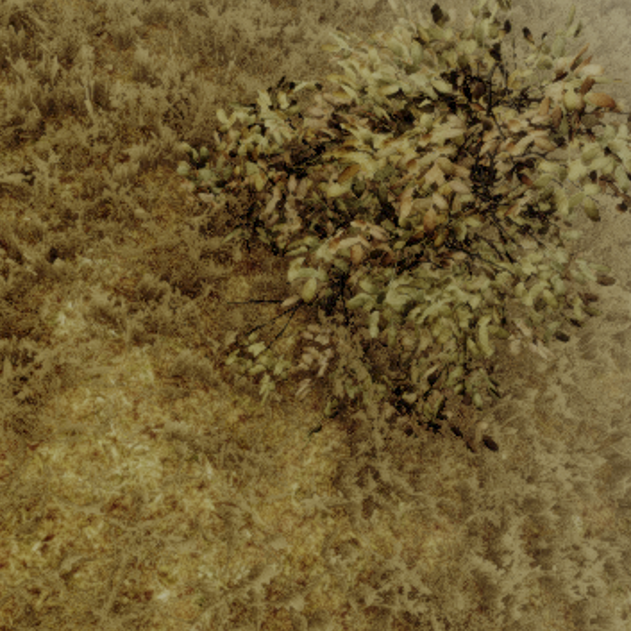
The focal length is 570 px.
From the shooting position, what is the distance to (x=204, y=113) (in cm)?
455

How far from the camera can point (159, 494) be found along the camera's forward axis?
3.95 metres

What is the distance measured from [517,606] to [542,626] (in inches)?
21.8

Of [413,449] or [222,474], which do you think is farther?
[413,449]

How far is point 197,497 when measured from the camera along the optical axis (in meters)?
4.00

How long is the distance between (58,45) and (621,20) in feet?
23.3

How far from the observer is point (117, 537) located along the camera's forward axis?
3800 mm

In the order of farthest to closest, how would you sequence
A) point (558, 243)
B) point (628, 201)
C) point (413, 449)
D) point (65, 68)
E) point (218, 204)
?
point (65, 68), point (413, 449), point (218, 204), point (558, 243), point (628, 201)

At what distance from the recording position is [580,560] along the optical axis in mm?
4295

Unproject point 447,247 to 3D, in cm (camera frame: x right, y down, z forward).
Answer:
(74, -38, 308)

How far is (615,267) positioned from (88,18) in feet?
17.7

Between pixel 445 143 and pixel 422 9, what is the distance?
4.01 m

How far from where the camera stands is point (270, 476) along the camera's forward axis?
13.2ft

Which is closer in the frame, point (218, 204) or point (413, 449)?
point (218, 204)

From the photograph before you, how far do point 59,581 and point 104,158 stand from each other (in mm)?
3007

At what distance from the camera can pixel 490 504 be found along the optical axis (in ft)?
14.0

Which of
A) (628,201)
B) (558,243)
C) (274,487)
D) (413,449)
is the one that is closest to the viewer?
(628,201)

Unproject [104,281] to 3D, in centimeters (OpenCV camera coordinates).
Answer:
(-150, -27, 433)

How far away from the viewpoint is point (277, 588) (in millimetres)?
3938

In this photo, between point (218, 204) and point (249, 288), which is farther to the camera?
point (249, 288)

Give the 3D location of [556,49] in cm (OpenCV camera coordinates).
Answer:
(135, -150, 296)

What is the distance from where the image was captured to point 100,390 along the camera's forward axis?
13.4ft

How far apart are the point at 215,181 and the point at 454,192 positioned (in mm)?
1947
